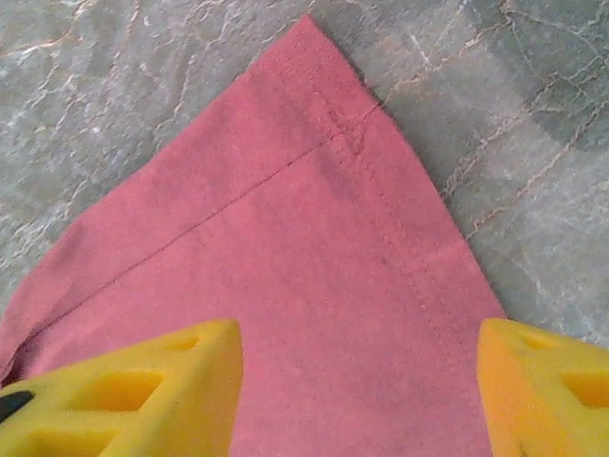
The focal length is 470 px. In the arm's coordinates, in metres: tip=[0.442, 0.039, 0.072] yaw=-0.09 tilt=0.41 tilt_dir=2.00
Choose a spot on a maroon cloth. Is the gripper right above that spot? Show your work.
Maroon cloth: pixel (289, 218)
Where the gripper would land: (393, 265)
Error right in the picture ≈ -0.033 m
Error up in the picture ≈ 0.012 m
Picture right, in the arm's axes = (cos(yaw), sin(yaw)) = (cos(-0.09), sin(-0.09)) = (0.996, -0.090)
Picture up, in the arm's axes = (-sin(yaw), cos(yaw)) = (0.090, 0.996)
Move = error right * picture right + error up * picture up = -0.033 * (0.996, -0.090) + 0.012 * (0.090, 0.996) = (-0.032, 0.015) m
Goal = tip + move = (0.442, 0.039) + (-0.032, 0.015) = (0.410, 0.054) m
Length of the move = sqrt((-0.032)^2 + 0.015^2) = 0.035 m
Lined up (within 0.02 m)? 0.035 >= 0.02, so no
